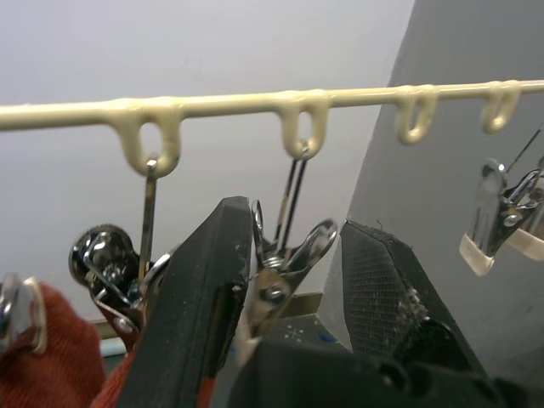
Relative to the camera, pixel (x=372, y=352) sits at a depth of 0.073 m.
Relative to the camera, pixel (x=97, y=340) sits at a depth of 0.137 m.
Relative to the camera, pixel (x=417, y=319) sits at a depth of 0.064 m.
